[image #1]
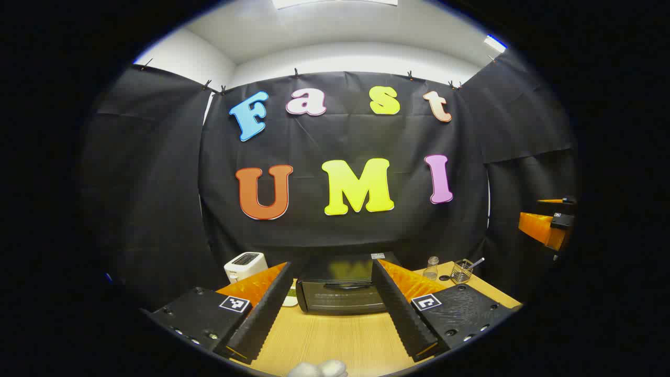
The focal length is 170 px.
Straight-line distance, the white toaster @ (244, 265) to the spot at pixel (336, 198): 51.5 cm.
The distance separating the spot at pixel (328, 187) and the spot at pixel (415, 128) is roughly 60.4 cm.
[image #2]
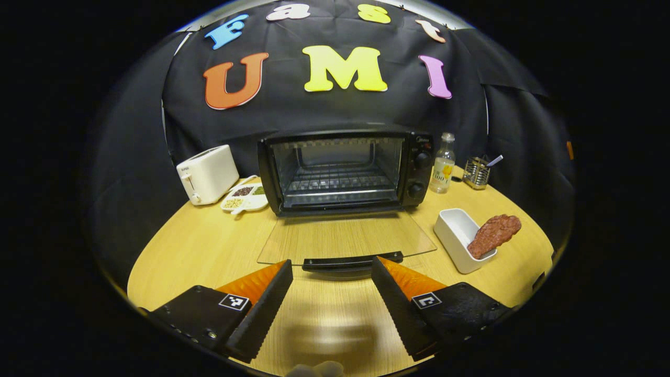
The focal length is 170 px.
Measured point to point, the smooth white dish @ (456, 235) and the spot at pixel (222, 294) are 29.6 cm apart.
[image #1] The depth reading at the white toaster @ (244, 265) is 50.7 cm.
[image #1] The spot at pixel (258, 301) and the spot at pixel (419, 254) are 87.8 cm apart.
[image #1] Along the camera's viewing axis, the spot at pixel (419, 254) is 73.6 cm out.
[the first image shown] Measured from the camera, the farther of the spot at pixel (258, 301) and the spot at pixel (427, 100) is the spot at pixel (427, 100).
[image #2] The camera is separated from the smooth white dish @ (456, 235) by 20.4 cm.
